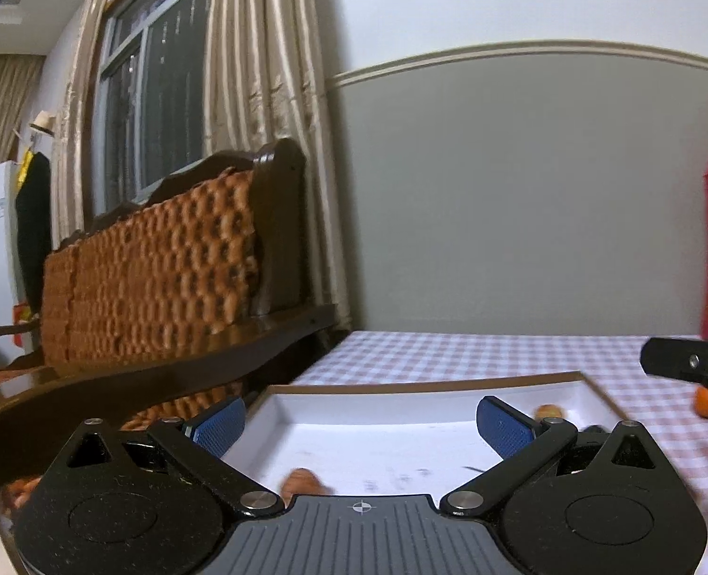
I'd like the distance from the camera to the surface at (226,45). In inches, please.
Roughly 26.6 in
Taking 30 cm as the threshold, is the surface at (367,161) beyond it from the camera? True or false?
True
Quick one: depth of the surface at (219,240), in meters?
Roughly 0.624 m
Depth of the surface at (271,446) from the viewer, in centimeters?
Roughly 30.7 cm
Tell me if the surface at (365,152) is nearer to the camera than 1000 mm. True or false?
True
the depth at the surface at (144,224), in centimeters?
Roughly 77.6 cm
